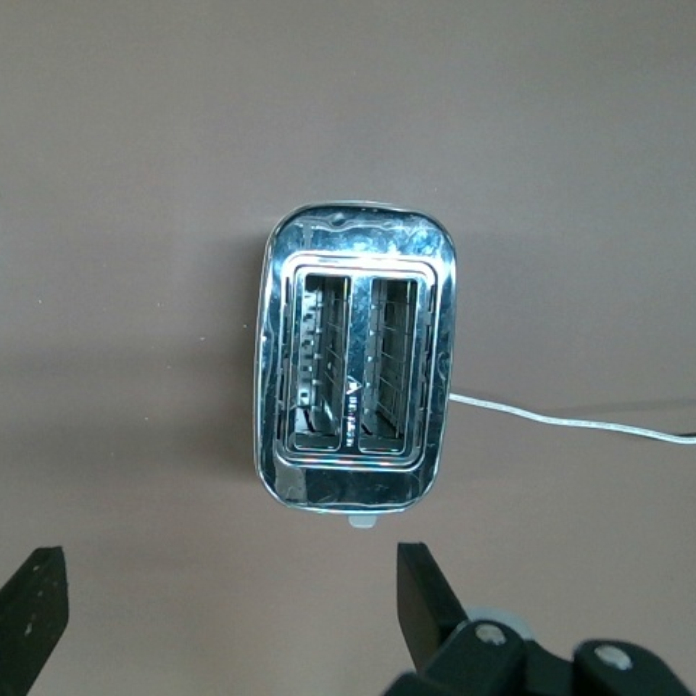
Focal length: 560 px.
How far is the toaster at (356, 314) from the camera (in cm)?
45.0
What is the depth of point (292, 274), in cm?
43.7
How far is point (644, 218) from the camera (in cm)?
61.5
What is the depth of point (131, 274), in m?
0.616
